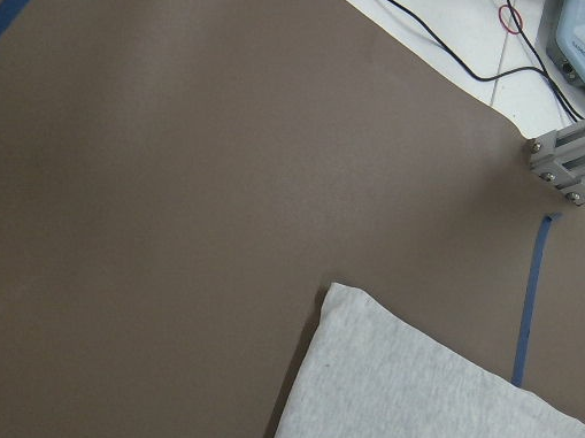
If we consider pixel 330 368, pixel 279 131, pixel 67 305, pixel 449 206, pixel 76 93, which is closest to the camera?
pixel 67 305

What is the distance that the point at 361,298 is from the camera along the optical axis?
13.20 inches

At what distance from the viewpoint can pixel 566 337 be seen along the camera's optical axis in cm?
42.2

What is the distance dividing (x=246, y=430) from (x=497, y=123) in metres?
0.320

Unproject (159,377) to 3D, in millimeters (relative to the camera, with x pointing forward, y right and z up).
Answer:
(268, -68, -80)

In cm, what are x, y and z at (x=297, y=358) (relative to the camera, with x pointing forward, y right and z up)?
(30.7, 0.3, -8.1)

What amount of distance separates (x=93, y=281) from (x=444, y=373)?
22.9cm

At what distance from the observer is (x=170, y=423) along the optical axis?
0.264 metres

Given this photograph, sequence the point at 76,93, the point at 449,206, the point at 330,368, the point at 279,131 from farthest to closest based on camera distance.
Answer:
the point at 449,206 > the point at 279,131 > the point at 330,368 > the point at 76,93

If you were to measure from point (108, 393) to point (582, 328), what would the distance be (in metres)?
0.369

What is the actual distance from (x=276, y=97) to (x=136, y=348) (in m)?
0.181

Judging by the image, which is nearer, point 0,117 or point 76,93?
point 0,117

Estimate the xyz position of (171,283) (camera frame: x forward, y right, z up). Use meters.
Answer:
(0.284, -0.065, -0.034)

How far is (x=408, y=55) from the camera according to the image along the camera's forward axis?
42.2cm

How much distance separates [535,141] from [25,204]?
39.3 centimetres

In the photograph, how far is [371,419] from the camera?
0.318 metres

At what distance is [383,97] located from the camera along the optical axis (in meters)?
0.397

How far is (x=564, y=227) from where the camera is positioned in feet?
1.502

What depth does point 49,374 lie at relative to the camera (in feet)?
0.802

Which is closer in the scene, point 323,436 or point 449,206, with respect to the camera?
point 323,436

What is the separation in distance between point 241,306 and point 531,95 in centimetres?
53.0

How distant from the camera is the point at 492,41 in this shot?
660 millimetres

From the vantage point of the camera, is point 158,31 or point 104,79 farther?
point 158,31
